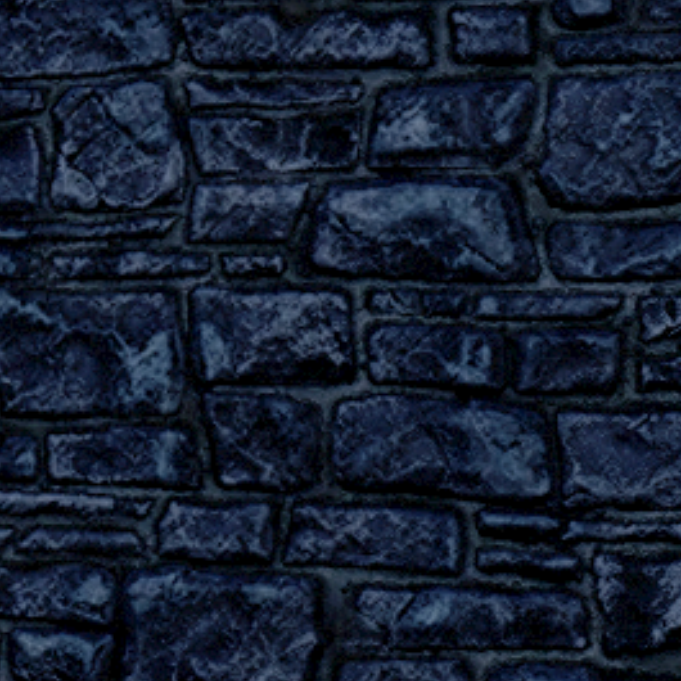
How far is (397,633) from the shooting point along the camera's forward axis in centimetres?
347

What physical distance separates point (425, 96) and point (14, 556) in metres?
2.55

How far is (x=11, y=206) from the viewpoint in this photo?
3352 millimetres

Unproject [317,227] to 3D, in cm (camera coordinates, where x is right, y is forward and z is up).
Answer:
(-10, 330, 47)

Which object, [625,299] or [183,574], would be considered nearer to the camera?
[625,299]

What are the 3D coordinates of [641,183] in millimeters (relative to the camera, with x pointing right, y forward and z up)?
(1163, 3209, 626)

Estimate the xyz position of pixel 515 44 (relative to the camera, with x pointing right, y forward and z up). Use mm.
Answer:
(689, 3167, 1181)

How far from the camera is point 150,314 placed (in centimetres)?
337

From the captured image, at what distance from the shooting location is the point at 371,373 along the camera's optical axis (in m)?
3.35

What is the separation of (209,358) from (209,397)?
157mm

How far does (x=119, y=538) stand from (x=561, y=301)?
6.67 ft

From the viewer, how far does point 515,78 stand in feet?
10.4

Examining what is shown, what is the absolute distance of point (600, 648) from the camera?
3.43 m

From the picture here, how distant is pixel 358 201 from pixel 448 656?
183cm

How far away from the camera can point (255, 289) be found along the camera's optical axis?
3.34m

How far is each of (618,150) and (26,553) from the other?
291 centimetres

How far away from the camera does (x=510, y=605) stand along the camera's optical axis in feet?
11.3

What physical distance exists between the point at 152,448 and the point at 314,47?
1771 mm

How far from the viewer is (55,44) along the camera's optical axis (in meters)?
3.26

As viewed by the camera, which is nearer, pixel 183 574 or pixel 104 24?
pixel 104 24
